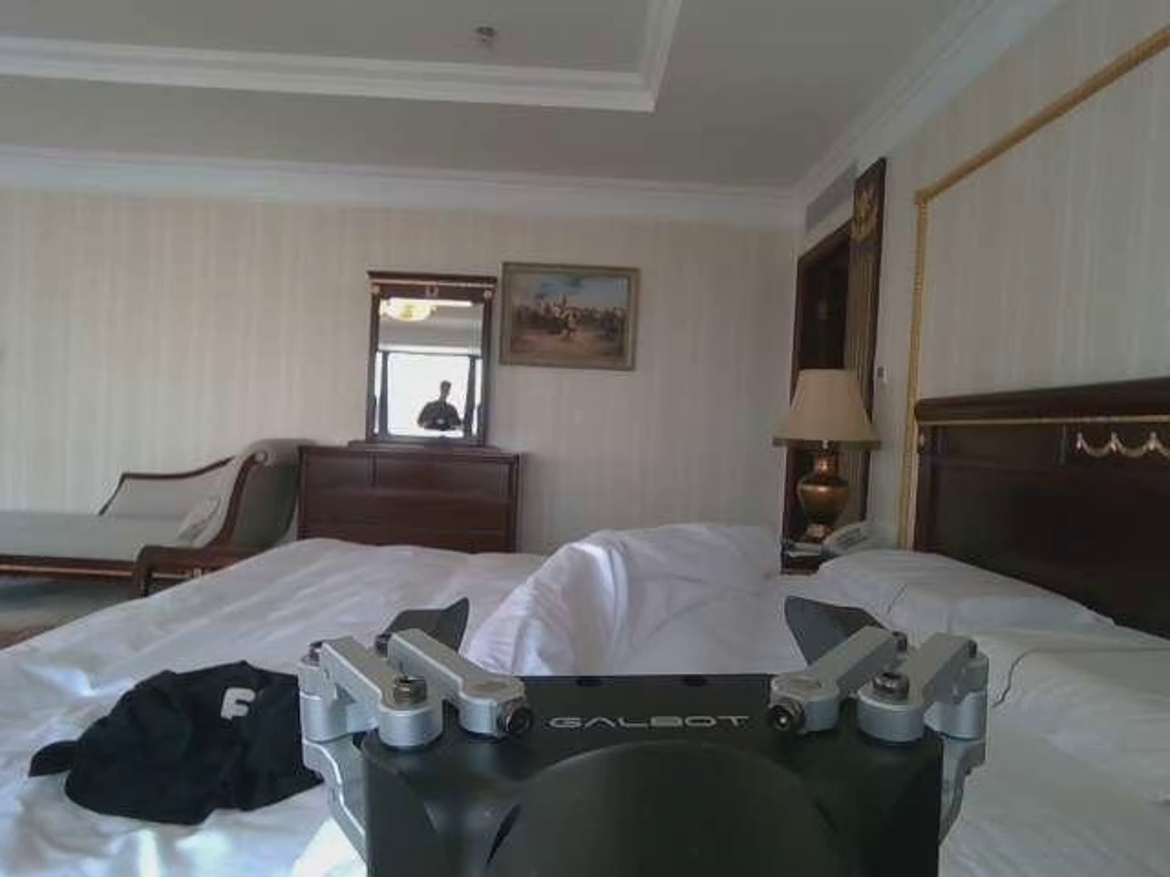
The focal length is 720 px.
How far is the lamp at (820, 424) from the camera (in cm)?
298.3
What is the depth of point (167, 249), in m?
4.186
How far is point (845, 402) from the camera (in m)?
2.903
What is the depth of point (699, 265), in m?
4.269
